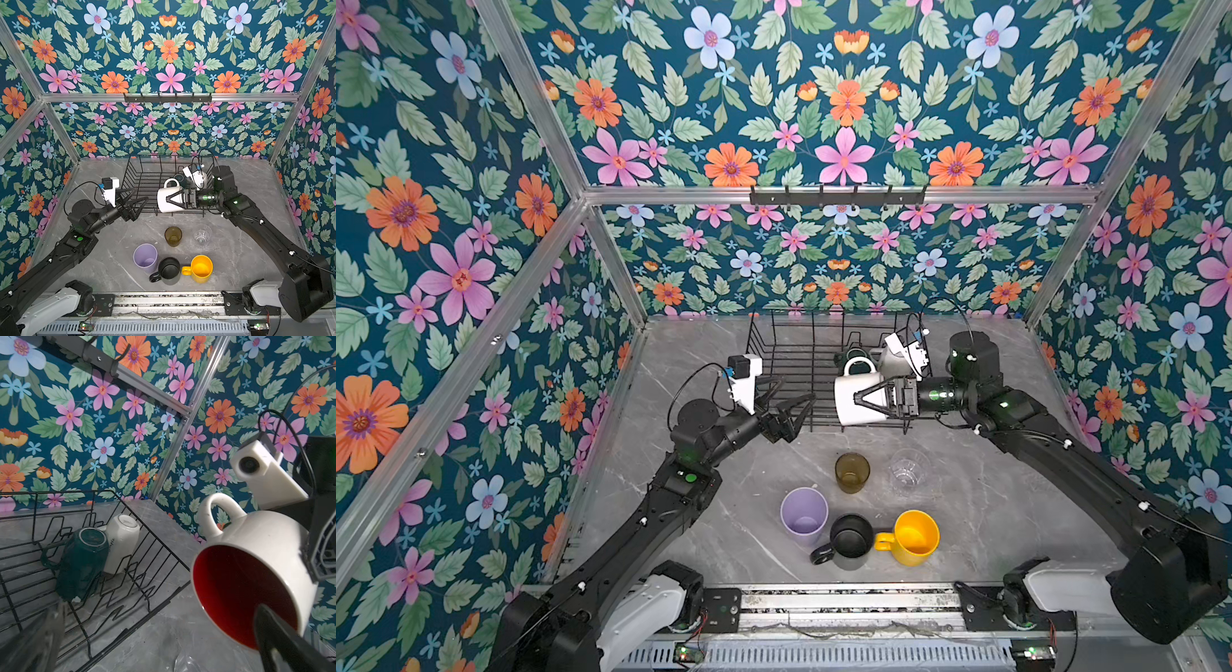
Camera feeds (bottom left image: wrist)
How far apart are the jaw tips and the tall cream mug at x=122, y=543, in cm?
32.9
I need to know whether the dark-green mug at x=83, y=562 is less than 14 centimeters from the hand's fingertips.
no
